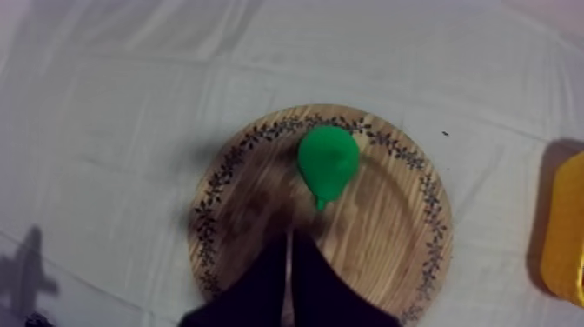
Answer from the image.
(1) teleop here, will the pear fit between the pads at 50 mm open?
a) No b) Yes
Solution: a
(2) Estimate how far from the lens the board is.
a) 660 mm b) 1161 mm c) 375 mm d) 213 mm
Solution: c
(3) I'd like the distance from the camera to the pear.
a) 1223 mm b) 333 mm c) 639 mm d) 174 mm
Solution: b
